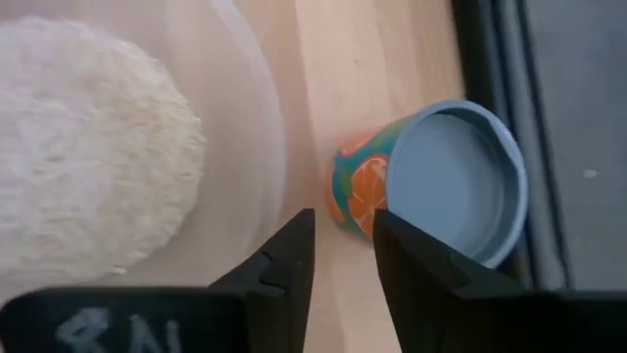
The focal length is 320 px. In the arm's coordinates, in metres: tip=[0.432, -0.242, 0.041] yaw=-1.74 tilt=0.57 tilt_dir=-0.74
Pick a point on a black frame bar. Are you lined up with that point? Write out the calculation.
Black frame bar: at (495, 59)
Going straight down, the gripper lands at: (310, 228)
Offset right in the picture ~ 0.108 m
Offset up in the picture ~ 0.093 m
Picture right, in the arm's axes = (cos(yaw), sin(yaw)) = (cos(-1.74), sin(-1.74)) = (-0.168, -0.986)
Picture up, in the arm's axes = (-sin(yaw), cos(yaw)) = (0.986, -0.168)
Move = offset right * picture right + offset up * picture up = 0.108 * (-0.168, -0.986) + 0.093 * (0.986, -0.168) = (0.074, -0.122) m
New position = tip + move = (0.432, -0.242) + (0.074, -0.122) = (0.506, -0.364) m
Distance to move = sqrt(0.074**2 + (-0.122)**2) = 0.143 m
Lined up (within 0.02 m)? 0.143 >= 0.02, so no
